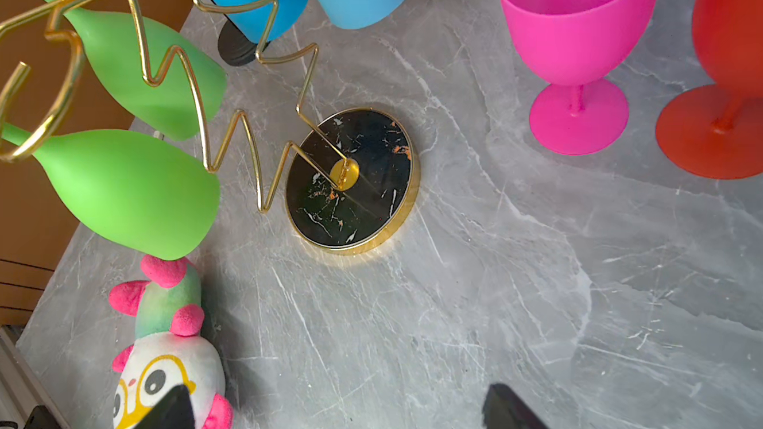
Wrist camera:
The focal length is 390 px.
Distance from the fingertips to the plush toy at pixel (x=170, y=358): 34 cm.
